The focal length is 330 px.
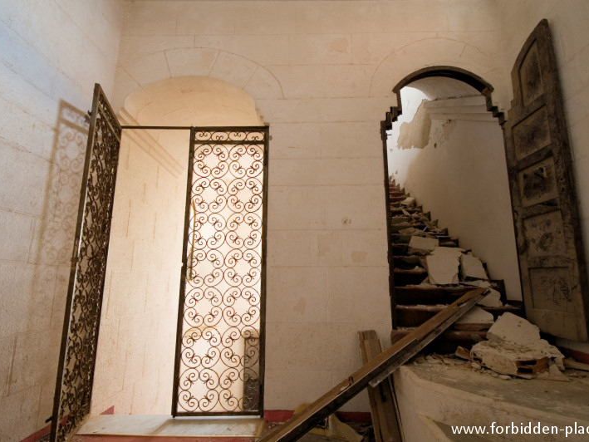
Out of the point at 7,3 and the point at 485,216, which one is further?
the point at 485,216

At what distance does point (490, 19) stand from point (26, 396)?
5106 millimetres

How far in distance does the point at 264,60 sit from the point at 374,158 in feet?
4.90

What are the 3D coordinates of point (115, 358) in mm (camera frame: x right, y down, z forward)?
(-1826, 1401, 3377)

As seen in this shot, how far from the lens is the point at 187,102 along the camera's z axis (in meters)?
3.77

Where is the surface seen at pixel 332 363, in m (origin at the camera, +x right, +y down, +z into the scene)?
(0.32, 1.17, 2.69)

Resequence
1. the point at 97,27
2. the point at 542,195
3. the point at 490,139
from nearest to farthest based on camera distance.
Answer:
the point at 542,195
the point at 97,27
the point at 490,139

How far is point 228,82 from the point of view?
330cm

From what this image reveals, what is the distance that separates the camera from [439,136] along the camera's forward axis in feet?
17.1

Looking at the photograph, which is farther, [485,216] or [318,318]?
[485,216]

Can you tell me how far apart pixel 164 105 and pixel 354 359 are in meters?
3.30

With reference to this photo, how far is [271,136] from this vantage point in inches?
123

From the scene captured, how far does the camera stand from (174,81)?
3354mm

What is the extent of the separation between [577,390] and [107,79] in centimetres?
434

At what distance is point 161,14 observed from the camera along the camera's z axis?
345 centimetres

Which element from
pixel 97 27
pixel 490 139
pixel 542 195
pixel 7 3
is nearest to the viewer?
pixel 7 3

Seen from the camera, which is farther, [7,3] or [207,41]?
[207,41]

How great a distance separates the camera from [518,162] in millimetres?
2820

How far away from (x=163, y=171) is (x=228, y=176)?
295 cm

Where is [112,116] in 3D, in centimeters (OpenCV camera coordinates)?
(-166, -95, 302)

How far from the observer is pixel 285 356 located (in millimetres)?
2711

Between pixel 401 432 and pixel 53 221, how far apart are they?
2.82 m

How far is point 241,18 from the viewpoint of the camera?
3.41 m
